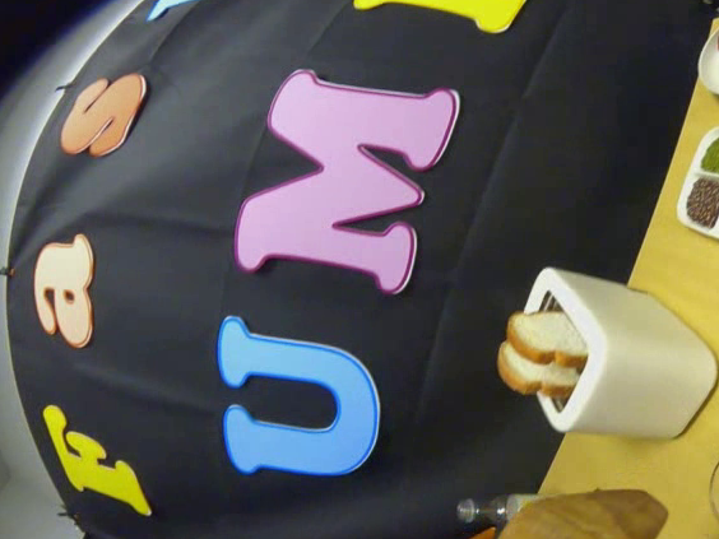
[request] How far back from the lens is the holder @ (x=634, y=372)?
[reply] Around 28.2 centimeters
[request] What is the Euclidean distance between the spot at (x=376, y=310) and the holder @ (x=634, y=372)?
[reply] Around 42.0 centimeters
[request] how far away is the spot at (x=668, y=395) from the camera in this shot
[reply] Around 28.5 centimeters
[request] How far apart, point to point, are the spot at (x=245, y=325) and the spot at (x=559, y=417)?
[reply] Around 52.2 centimeters
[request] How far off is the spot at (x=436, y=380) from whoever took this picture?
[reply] Around 64.6 centimeters
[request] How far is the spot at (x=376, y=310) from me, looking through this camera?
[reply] Around 64.7 centimeters
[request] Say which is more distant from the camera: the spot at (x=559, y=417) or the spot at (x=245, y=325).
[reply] The spot at (x=245, y=325)
